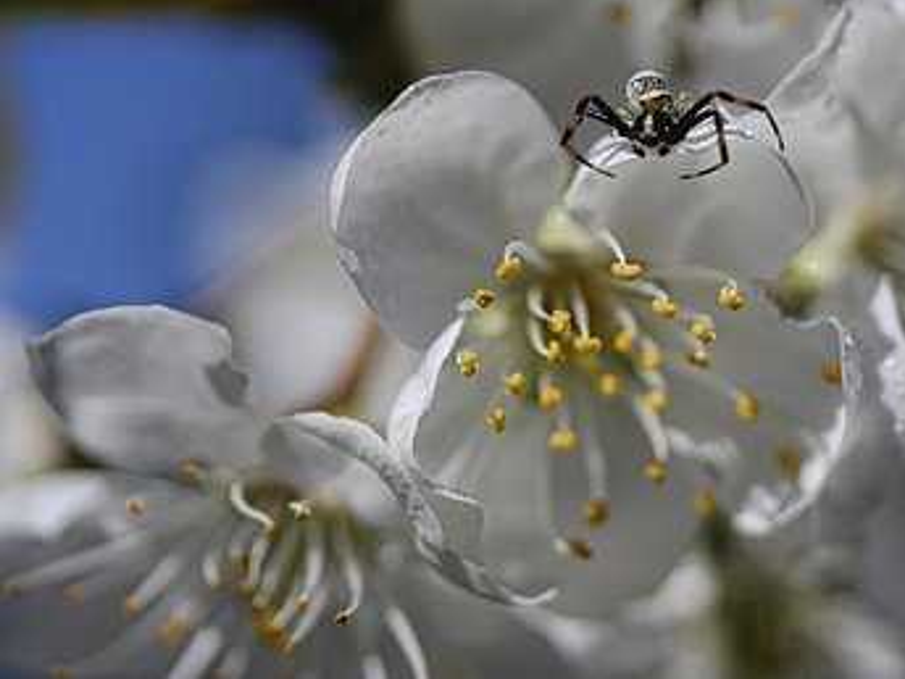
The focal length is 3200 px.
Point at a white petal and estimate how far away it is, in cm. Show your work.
Pixel: (443, 196)
Opposite edges: (374, 309), (514, 82)
Size in the image = √((514 - 374)² + (309 - 82)²) = 267 px
Actual size ≈ 1.3 cm
Depth = focal length · actual size / size in the image = 3200 · 1.3 / 267 = 15.6 cm
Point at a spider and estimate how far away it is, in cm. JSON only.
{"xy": [659, 119], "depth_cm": 15.1}
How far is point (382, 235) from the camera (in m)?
0.151
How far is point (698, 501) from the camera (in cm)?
16.0
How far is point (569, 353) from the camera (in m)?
0.164
